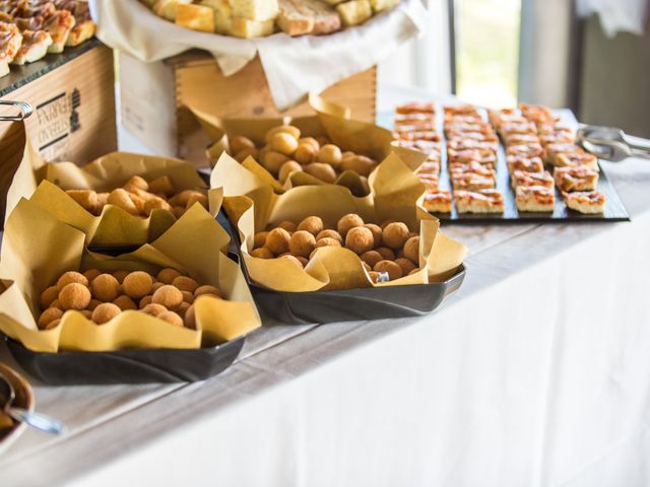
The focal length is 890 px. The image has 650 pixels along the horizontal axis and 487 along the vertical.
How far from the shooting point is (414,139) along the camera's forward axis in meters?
1.68

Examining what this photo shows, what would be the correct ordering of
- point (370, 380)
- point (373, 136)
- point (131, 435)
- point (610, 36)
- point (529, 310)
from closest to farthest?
point (131, 435) → point (370, 380) → point (529, 310) → point (373, 136) → point (610, 36)

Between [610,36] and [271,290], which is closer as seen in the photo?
[271,290]

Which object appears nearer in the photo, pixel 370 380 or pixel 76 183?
pixel 370 380

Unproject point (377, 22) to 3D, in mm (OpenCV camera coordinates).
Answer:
(98, -415, 1670)

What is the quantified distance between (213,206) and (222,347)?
1.03 feet

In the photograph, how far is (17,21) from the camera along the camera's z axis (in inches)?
60.1

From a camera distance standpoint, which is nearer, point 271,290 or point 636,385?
point 271,290

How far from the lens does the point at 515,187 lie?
150cm

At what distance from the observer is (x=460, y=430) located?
119cm

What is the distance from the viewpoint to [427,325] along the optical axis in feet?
3.60

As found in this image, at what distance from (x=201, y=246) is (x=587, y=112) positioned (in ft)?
8.41

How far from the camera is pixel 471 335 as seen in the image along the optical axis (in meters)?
1.16

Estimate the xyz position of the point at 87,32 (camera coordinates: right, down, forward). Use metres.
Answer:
(-0.41, -0.36, 1.54)

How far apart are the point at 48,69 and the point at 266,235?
0.48 metres

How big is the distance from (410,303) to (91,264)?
41cm

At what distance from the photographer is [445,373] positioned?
3.75 feet

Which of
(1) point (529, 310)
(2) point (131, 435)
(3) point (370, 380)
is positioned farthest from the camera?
(1) point (529, 310)

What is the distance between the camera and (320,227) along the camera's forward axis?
4.00ft

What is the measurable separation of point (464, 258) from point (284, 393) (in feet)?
1.13

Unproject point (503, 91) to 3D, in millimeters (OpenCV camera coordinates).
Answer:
(834, -711, 4164)

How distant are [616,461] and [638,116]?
1.93 m

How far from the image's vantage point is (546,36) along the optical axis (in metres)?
3.28
